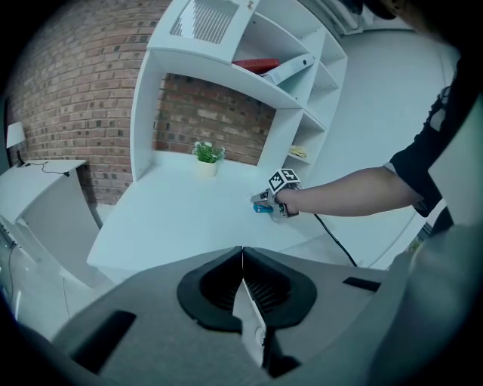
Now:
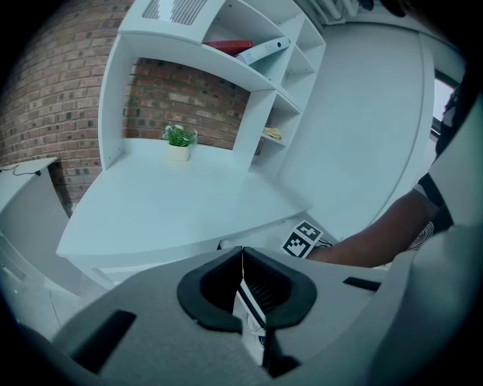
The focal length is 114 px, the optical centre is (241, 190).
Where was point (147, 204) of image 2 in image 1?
[178, 221]
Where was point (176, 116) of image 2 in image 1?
[204, 132]
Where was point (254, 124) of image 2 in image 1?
[280, 142]
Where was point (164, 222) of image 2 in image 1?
[195, 240]
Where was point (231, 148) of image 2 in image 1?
[255, 163]
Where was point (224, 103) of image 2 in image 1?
[250, 120]
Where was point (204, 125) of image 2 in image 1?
[231, 141]
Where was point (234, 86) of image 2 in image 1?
[260, 103]
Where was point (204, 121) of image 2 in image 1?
[231, 138]
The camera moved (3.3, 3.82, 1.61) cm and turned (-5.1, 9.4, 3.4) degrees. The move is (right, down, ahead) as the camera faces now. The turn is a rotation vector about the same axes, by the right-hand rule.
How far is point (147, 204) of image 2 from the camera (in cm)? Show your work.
Match in image 1: (178, 221)
Lens distortion: too large to triangulate
Depth: about 26.6 cm
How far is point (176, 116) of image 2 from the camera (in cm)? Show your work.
Match in image 1: (204, 132)
Lens distortion: too large to triangulate
Depth: about 56.1 cm
